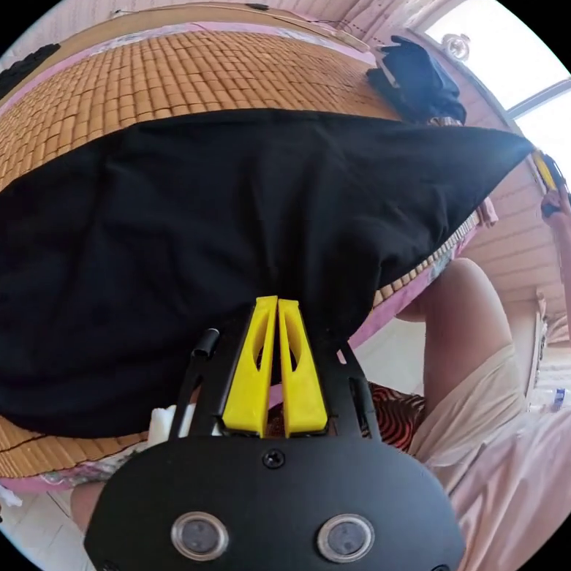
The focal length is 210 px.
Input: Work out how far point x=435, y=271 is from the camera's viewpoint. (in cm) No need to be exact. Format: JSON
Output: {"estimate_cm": 42}
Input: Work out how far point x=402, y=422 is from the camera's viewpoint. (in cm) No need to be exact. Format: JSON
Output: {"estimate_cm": 31}
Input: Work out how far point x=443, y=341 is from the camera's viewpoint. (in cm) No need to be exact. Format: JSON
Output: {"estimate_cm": 37}
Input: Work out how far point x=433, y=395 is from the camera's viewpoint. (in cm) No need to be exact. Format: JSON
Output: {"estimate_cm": 32}
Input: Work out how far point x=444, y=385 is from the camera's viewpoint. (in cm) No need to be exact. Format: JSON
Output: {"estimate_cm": 30}
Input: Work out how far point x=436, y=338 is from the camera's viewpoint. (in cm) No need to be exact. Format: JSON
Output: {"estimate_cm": 40}
